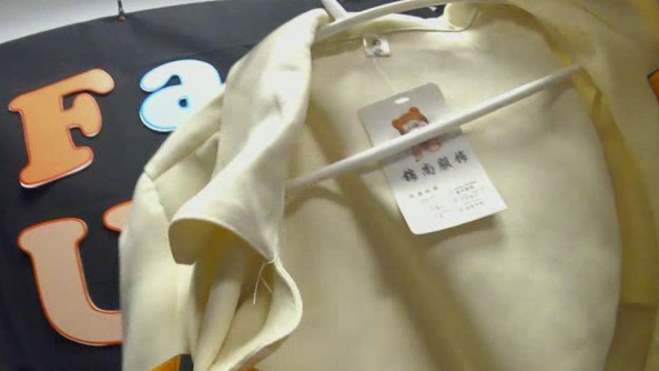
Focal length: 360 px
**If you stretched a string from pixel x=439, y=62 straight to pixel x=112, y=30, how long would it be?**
39 inches.

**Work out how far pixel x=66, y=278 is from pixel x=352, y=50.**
26 inches.

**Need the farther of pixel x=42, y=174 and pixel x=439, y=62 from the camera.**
Pixel x=42, y=174.

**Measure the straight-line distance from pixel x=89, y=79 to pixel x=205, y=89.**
12 inches.

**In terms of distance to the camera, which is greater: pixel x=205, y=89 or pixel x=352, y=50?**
Pixel x=205, y=89.

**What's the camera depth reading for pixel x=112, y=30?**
32 inches.

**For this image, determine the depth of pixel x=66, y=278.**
20 inches.

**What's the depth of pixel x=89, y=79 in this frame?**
28 inches.

